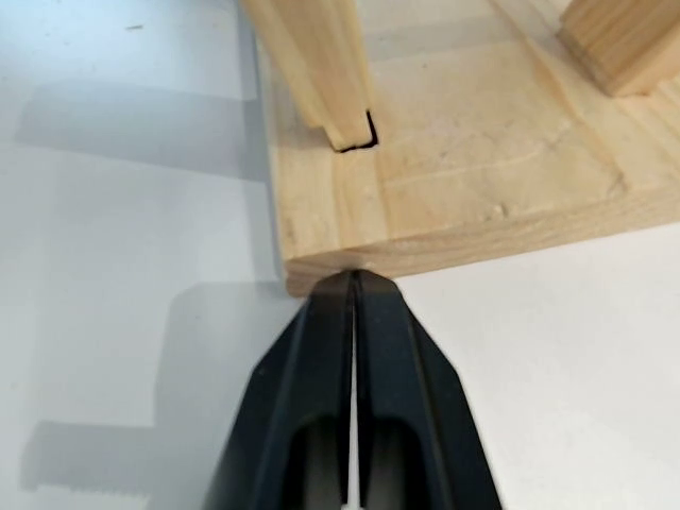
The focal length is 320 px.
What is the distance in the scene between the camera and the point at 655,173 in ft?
0.31

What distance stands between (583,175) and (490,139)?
2.9cm

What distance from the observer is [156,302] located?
102mm

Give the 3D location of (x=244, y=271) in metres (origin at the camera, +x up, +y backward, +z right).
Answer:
(-0.001, -0.103, -0.032)

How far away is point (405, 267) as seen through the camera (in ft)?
0.33

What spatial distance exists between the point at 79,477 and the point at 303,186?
9.7cm

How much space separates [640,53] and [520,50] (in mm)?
37

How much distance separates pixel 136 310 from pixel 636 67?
17.4 centimetres

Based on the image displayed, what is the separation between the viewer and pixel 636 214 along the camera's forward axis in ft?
0.33

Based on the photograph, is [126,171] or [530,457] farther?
[126,171]

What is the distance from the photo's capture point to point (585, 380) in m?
0.09

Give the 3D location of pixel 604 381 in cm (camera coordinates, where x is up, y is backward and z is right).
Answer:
(-3.3, -9.4, 7.5)

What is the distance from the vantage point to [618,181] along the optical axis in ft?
0.31

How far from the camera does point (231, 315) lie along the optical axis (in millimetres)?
99

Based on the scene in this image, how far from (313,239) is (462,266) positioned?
50mm

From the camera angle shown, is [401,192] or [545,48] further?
[545,48]

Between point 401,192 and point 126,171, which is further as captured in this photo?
point 126,171

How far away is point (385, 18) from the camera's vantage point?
5.00 inches

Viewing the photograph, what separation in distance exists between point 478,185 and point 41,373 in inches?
5.45

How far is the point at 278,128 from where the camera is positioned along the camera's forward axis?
0.10 metres

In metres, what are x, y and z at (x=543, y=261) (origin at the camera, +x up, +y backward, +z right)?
(0.002, -0.105, 0.064)
